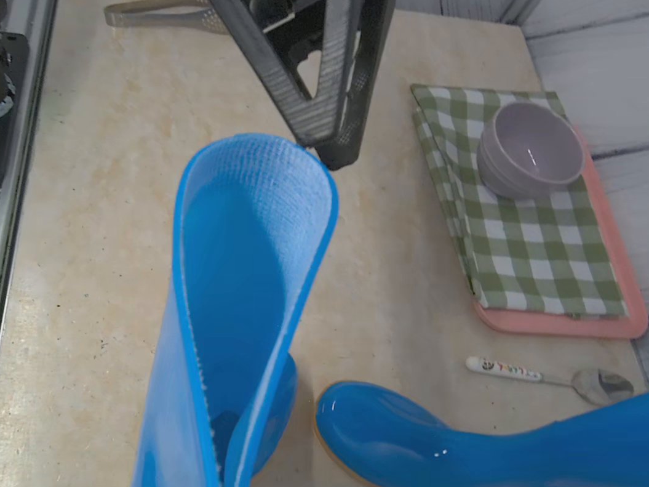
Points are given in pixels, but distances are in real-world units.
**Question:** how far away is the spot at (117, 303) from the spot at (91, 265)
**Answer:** about 4.8 cm

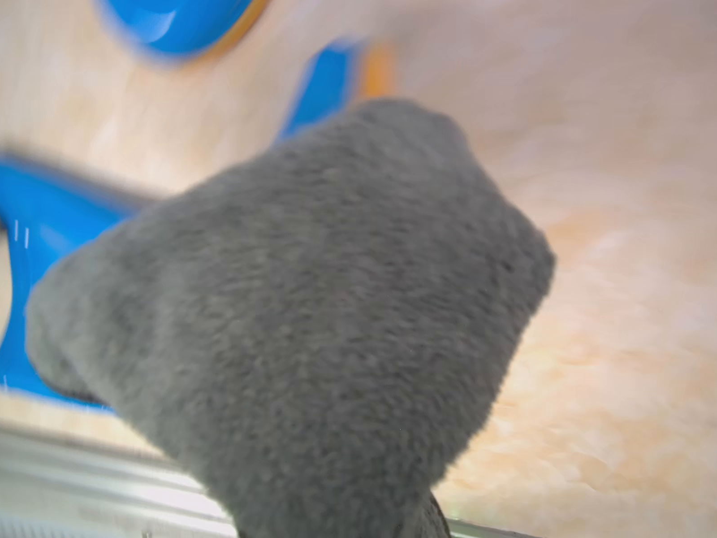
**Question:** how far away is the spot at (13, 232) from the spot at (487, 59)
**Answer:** about 35.0 cm

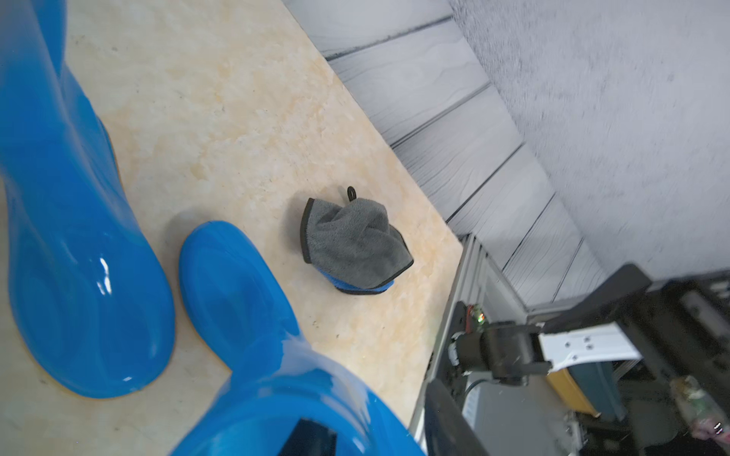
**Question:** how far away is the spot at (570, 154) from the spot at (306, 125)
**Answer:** about 50.8 cm

